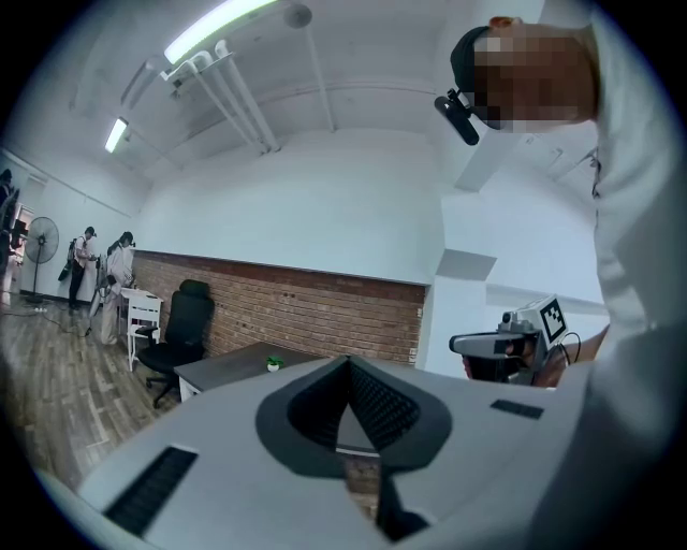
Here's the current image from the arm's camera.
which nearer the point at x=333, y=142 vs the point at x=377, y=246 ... The point at x=377, y=246
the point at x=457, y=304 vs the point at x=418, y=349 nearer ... The point at x=457, y=304
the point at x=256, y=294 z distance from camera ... 138 centimetres
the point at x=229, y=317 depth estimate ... 138 centimetres
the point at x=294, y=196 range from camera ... 135 centimetres
